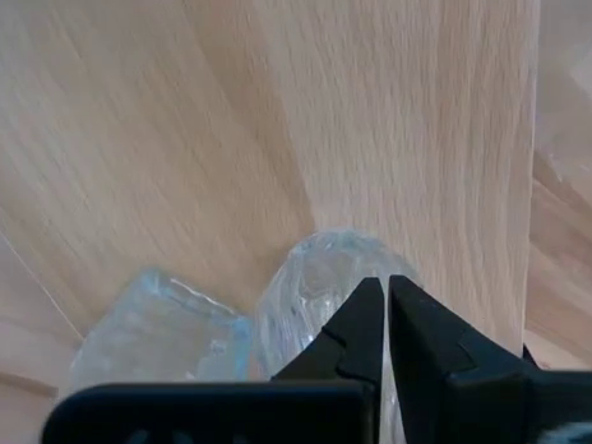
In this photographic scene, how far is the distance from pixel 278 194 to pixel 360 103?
1.73 inches

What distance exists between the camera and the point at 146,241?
16.4cm

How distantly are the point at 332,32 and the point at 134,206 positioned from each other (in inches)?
3.60

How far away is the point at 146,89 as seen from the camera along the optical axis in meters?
0.135

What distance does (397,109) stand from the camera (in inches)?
5.42

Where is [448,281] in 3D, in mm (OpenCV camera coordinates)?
(68, 26, 178)

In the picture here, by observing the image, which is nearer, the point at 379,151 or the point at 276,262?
the point at 379,151

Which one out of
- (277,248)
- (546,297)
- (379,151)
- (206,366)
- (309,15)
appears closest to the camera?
(309,15)

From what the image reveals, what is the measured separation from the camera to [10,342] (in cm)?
25.1

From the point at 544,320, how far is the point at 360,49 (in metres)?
0.227

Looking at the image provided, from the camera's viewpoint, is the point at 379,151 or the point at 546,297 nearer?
the point at 379,151

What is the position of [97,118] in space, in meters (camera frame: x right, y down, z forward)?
(-0.063, -0.033, 0.140)

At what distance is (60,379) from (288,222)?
20.1 centimetres

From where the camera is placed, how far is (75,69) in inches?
5.20

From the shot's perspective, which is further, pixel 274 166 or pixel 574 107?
pixel 574 107

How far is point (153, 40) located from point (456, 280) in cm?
14.7

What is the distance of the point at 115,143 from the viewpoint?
0.473 ft

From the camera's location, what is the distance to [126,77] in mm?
133

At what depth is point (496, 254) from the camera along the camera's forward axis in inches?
6.69

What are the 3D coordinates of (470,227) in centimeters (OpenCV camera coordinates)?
(7.1, 0.2, 16.3)

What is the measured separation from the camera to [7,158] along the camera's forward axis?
0.481 feet

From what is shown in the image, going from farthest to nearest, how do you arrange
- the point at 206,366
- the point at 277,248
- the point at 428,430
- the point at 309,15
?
the point at 206,366 > the point at 277,248 > the point at 309,15 > the point at 428,430

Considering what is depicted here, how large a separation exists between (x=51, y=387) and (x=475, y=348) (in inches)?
11.26
